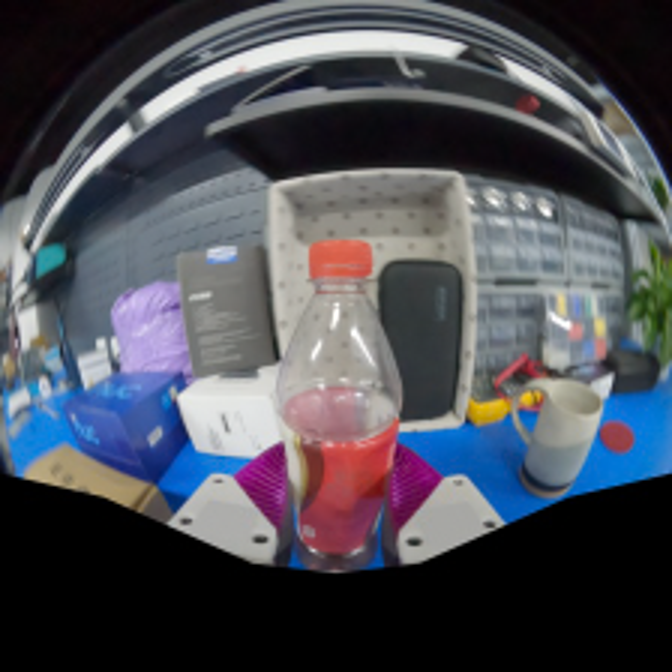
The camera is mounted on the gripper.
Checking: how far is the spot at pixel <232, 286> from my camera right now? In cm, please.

36.7cm

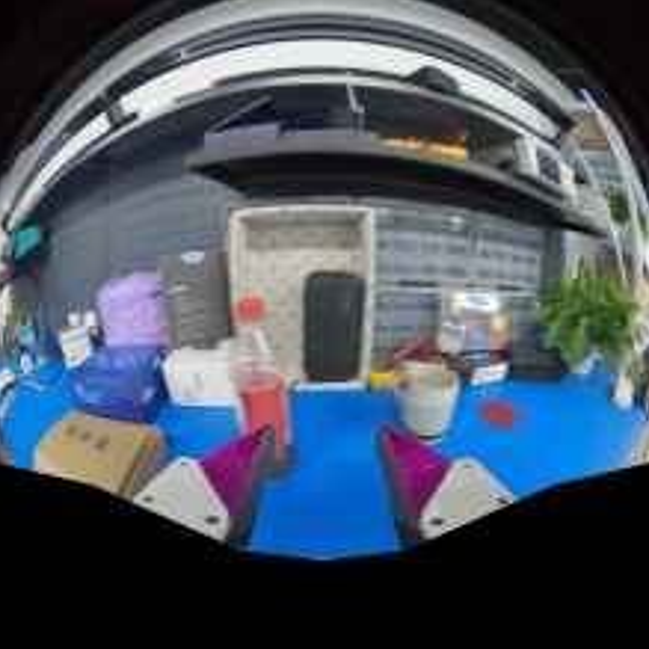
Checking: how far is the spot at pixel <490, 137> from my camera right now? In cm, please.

46.3cm

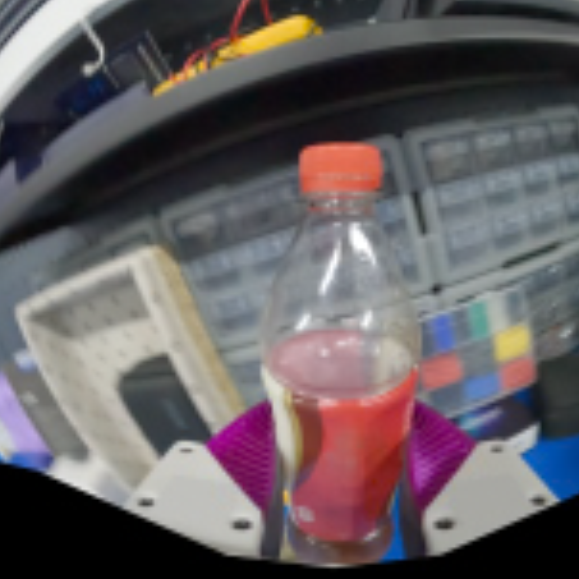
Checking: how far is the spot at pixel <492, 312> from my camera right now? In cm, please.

32.3cm

